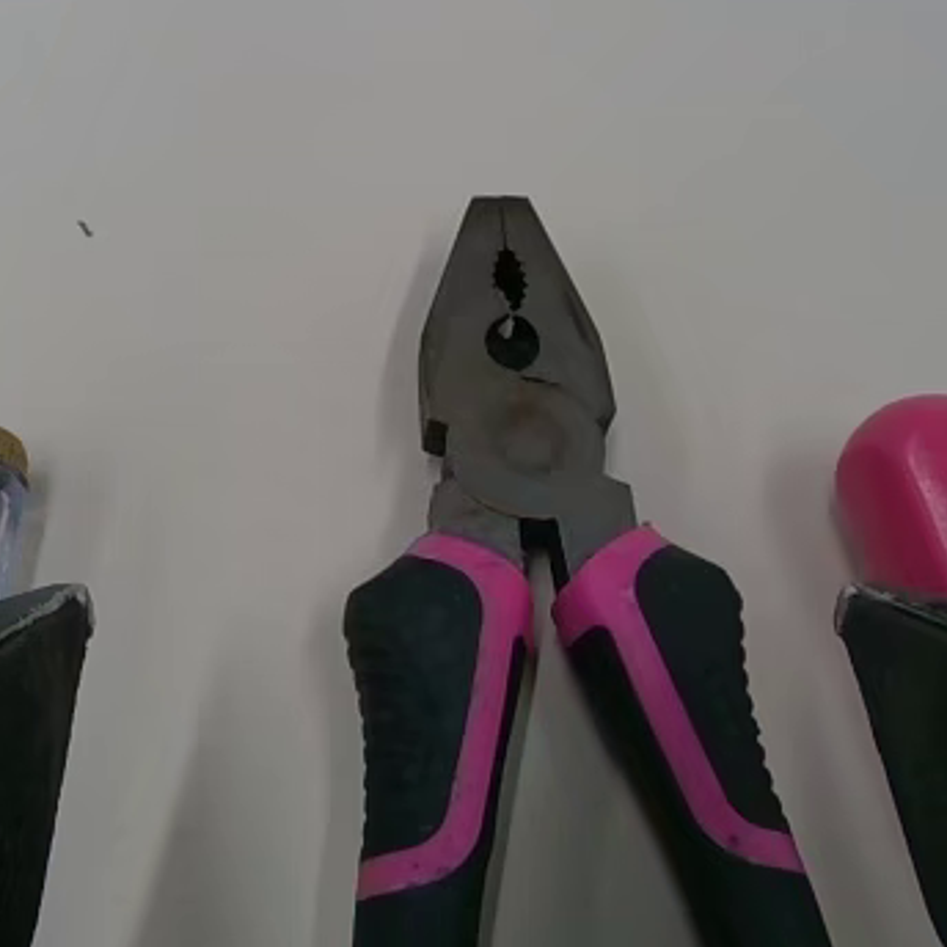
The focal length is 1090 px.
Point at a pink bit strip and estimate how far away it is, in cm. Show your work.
Pixel: (598, 598)
Endpoints: (597, 551), (724, 850)
Apparent size = √((724 - 597)² + (850 - 551)²) = 325 px
True size ≈ 3.7 cm
Depth = focal length · true size / apparent size = 1090 · 3.7 / 325 = 12.4 cm
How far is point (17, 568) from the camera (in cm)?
14.9
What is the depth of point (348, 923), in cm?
13.1
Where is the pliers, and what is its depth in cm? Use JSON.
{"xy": [513, 364], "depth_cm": 15.5}
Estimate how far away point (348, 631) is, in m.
0.132
